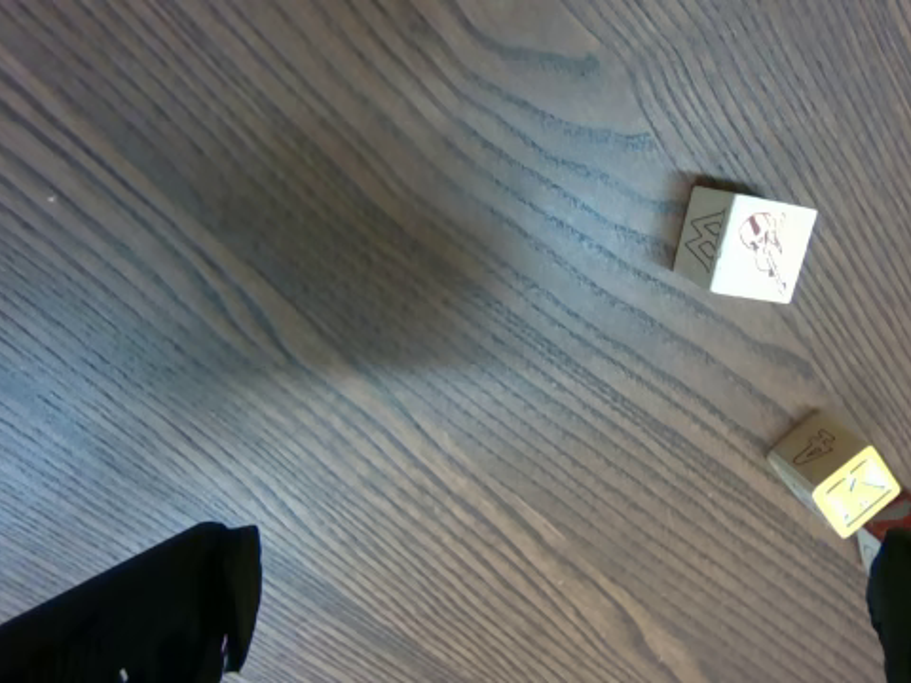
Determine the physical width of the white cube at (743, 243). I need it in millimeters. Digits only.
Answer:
38
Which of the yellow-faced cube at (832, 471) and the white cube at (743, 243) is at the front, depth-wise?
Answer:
white cube
